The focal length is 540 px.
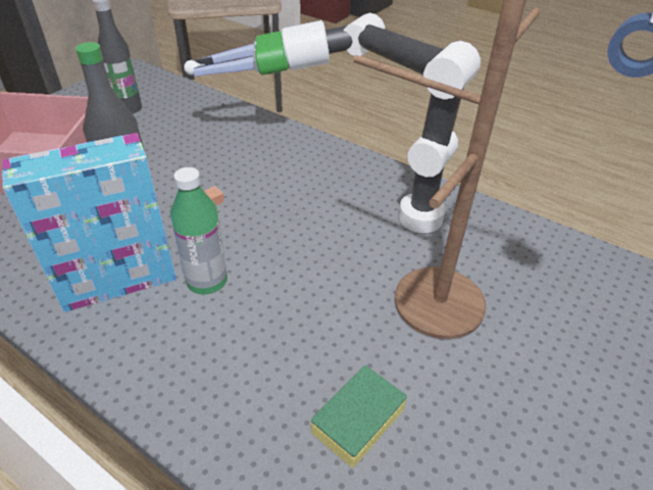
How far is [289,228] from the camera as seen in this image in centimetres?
90.4

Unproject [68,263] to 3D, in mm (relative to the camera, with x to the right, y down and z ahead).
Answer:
(-342, 25, 712)

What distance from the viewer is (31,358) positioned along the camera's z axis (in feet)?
2.36

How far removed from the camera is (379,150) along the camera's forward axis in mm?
2196

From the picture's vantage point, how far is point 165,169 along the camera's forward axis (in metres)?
1.02

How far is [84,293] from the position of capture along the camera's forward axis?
0.75 metres

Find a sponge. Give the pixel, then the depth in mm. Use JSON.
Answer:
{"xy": [358, 415], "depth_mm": 619}

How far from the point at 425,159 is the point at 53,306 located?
23.01 inches

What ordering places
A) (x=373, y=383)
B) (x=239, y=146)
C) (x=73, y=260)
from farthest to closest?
(x=239, y=146) > (x=73, y=260) > (x=373, y=383)

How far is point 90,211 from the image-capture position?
676 millimetres

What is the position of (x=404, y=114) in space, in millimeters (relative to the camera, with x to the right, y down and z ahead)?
(350, -584, 2411)

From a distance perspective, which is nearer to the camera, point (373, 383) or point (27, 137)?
point (373, 383)

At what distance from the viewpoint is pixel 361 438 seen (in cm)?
59.9

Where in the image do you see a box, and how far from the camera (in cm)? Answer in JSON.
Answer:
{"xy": [91, 218], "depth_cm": 68.3}

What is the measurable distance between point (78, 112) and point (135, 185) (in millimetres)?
488

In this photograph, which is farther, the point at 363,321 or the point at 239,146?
the point at 239,146

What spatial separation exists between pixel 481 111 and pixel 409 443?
0.38 m

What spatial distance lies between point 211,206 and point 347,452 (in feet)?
1.15

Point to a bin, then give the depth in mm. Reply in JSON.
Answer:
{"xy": [8, 133], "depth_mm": 1085}

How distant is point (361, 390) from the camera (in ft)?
2.11
